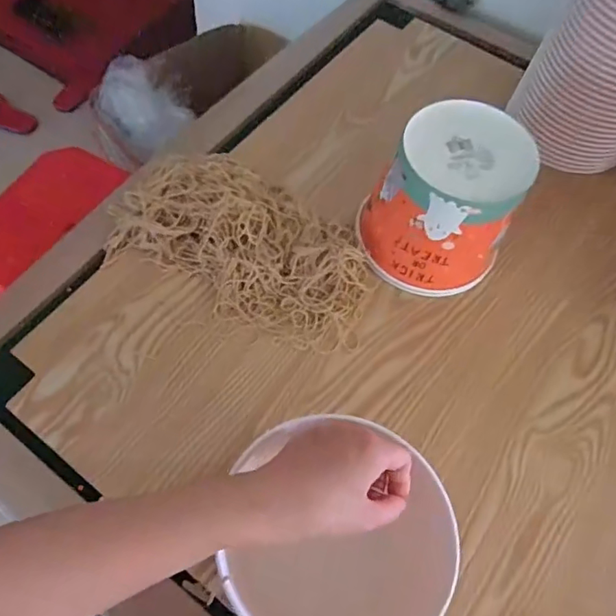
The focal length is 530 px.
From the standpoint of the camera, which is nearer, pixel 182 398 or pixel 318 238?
pixel 182 398

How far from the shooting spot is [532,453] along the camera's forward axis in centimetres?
54.0

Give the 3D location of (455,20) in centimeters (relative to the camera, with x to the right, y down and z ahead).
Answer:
(22.0, -43.7, 84.5)

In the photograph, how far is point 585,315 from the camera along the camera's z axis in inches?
24.26

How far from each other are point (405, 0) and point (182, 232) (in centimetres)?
54.8

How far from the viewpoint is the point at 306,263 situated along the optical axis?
0.58 meters

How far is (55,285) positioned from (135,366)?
0.14 meters

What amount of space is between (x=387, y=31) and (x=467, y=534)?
2.286 ft

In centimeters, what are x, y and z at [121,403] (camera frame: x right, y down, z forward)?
(-19.0, 9.7, 51.8)

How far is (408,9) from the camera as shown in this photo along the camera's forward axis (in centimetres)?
84.2

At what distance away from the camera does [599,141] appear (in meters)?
0.69

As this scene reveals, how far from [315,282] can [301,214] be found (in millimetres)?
80

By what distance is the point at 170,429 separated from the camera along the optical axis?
511 mm

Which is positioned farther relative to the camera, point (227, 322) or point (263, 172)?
point (263, 172)

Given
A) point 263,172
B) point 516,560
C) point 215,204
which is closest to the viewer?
point 516,560

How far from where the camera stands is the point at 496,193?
1.673 ft

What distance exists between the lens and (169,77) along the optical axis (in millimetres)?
1073

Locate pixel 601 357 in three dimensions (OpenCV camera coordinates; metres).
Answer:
(0.315, 0.055, 0.598)

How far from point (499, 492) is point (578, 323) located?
0.22 metres

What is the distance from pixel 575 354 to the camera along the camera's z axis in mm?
596

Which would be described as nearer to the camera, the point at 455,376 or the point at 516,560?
the point at 516,560

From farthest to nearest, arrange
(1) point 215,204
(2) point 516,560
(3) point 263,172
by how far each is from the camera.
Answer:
1. (3) point 263,172
2. (1) point 215,204
3. (2) point 516,560

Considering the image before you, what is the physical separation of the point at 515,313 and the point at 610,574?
0.867ft
